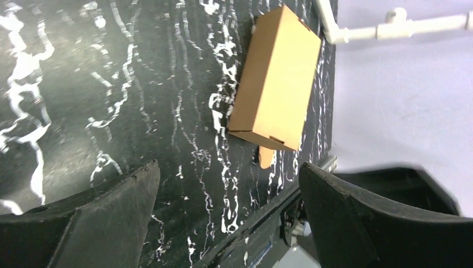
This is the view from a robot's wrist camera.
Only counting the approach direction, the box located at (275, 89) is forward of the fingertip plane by 167 millimetres.
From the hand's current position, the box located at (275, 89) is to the right.
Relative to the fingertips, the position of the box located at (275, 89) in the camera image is higher.
